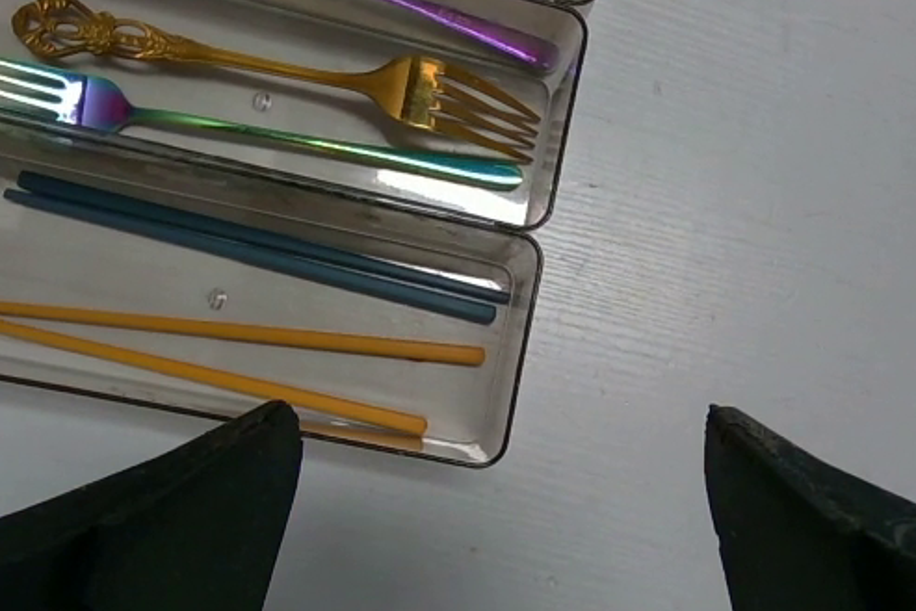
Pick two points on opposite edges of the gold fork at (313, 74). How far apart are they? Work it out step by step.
Real size ≈ 20.1 cm
Endpoints: (18, 11), (537, 122)
Size in the image = √((537 - 18)² + (122 - 11)²) = 531 px
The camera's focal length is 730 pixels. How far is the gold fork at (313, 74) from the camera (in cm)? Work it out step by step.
Distance from the camera = focal length × real size / size in the image = 730 × 20.1 / 531 = 27.6 cm
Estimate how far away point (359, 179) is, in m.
0.29
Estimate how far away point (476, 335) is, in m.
0.29
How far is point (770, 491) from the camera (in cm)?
10.8
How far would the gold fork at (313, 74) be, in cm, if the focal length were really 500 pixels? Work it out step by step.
Distance from the camera = focal length × real size / size in the image = 500 × 20.1 / 531 = 18.9 cm
